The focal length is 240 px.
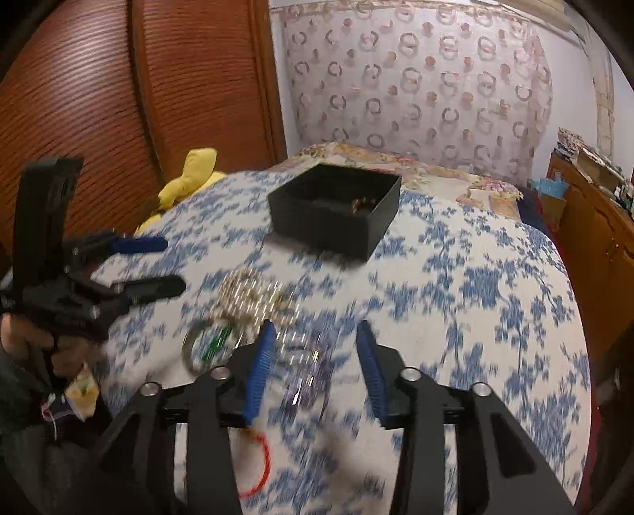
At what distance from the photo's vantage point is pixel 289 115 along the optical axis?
202.8cm

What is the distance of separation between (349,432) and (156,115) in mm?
1046

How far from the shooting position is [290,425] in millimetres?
142

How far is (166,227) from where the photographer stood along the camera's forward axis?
0.372 metres

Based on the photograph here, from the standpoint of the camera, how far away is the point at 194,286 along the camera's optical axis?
9.98 inches

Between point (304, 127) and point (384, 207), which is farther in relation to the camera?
point (304, 127)

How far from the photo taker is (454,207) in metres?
0.338

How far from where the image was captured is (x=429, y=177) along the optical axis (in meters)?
1.101

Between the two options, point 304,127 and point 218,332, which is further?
point 304,127

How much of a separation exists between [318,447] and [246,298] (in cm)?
14.3

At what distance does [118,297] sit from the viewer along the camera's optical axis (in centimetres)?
11.0

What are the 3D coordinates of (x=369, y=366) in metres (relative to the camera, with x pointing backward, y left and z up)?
(-0.091, -0.022, -0.040)

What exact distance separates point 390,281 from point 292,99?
2368 mm

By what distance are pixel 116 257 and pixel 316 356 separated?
384 millimetres

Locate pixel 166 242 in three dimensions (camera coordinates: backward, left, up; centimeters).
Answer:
(-21.6, 15.3, 2.6)

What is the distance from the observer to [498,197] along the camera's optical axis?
914 mm

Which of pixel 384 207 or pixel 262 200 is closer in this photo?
pixel 384 207
